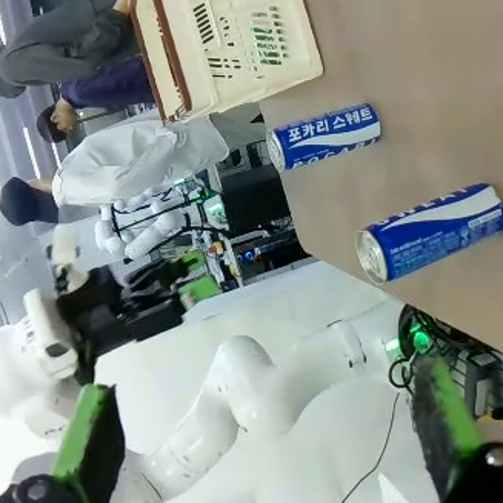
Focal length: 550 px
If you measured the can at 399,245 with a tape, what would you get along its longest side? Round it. 14 cm
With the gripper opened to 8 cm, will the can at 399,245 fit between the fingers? Yes
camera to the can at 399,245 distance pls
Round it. 45 cm
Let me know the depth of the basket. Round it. 71 cm
